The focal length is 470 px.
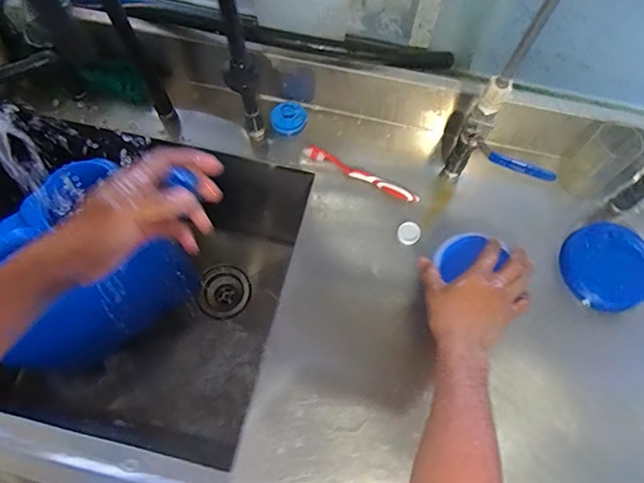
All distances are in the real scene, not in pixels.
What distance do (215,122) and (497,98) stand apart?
437mm

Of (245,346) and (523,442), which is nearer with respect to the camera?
(523,442)

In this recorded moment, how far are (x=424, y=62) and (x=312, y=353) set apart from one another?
43.9 cm

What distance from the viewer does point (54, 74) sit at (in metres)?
0.70

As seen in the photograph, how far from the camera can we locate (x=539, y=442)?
1.942 ft

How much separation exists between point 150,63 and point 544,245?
666mm

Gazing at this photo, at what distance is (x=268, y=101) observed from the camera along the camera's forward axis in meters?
0.75

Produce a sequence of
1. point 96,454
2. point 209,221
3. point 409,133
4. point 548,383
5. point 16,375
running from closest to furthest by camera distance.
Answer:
1. point 209,221
2. point 96,454
3. point 548,383
4. point 409,133
5. point 16,375

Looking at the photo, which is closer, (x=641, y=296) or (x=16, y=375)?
(x=641, y=296)

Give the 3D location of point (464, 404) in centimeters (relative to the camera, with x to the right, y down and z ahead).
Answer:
(13.6, 15.5, 45.0)

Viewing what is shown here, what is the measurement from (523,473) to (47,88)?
85.0 cm

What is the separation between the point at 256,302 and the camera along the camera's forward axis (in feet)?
3.27

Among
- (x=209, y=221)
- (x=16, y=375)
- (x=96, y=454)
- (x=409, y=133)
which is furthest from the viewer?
(x=16, y=375)

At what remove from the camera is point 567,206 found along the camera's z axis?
2.310 ft

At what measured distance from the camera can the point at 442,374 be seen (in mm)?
491

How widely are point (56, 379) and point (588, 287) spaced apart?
91.7cm

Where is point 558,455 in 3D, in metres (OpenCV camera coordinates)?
(0.296, 0.268, 0.593)

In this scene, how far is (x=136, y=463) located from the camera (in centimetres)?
57.1

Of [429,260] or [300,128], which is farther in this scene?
[300,128]

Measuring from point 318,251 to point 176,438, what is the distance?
1.583 feet

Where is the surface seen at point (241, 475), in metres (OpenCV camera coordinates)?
(-0.097, 0.281, 0.571)

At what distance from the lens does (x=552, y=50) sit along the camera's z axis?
0.64 meters

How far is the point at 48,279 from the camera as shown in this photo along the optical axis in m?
0.36
